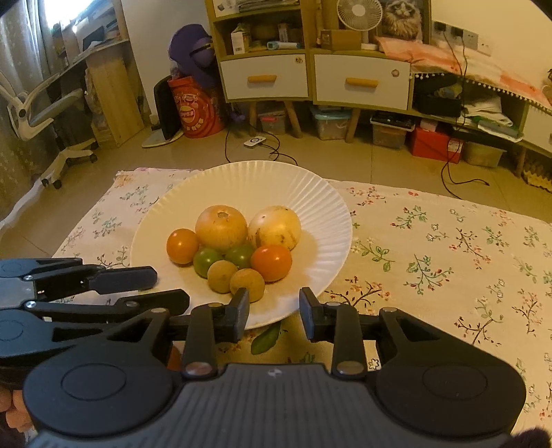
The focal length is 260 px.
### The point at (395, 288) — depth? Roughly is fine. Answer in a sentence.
From the viewpoint of this photo, the point at (395, 288) is 8 inches away.

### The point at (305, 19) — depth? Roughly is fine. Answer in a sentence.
From the viewpoint of this photo, the point at (305, 19) is 27 inches away.

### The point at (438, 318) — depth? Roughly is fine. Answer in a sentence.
From the viewpoint of this photo, the point at (438, 318) is 7 inches away.

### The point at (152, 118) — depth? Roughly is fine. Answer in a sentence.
From the viewpoint of this photo, the point at (152, 118) is 59 inches away.

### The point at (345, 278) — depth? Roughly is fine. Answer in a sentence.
From the viewpoint of this photo, the point at (345, 278) is 9 inches away.

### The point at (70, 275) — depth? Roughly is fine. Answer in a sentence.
From the viewpoint of this photo, the point at (70, 275) is 5 inches away.

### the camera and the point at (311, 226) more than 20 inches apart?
No

